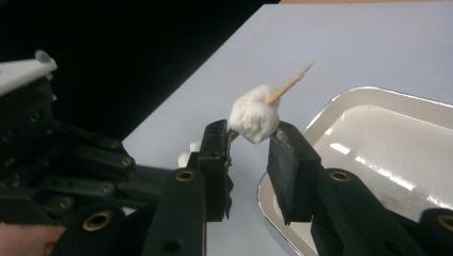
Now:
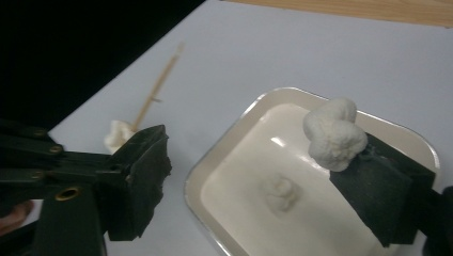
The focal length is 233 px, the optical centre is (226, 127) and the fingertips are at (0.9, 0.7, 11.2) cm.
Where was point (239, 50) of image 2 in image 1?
[303, 52]
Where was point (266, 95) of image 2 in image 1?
[340, 96]
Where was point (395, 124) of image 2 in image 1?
out of view
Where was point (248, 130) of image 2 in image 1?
[319, 137]
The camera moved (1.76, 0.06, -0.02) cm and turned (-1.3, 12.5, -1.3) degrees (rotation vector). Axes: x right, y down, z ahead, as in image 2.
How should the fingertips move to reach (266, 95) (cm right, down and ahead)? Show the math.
Same point in image 1: (340, 96)
Lens distortion: small
Without the rotation = (340, 96) rotated by (1.3, -12.5, 1.3) degrees = (283, 95)
Parallax in x = 283 - 266 = 17 px
Pixels from centre = 283 - 226 = 57 px
Depth = (focal length · move right - pixels from centre · move ahead) / parallax = (233 · 1.76 - 57 · (-0.02)) / 17 = (410.08 - (-1.14)) / 17 = 411.22 / 17 = 24.2 cm
Right of the camera = (x - centre x) · depth / focal length = (266 - 226) · 24.2 / 233 = 4.2 cm
Down from the camera = (y - centre y) · depth / focal length = (95 - 127) · 24.2 / 233 = -3.3 cm
From the fingertips = (right, down, depth) - fingertips = (4.2, -3.3, 24.2) - (0.9, 0.7, 11.2) = (3.3, -4.0, 13.0) cm
Would the fingertips close on that exact spot? no
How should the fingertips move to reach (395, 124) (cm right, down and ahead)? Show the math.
Same point in image 1: out of view, so can't triangulate
Depth by eye ≈ 17.2 cm
Right of the camera ≈ 12.7 cm
Down from the camera ≈ -0.3 cm
From the fingertips = (right, down, depth) - fingertips = (12.7, -0.3, 17.2) - (0.9, 0.7, 11.2) = (11.8, -1.0, 6.0) cm
Would the fingertips close on that exact spot? no
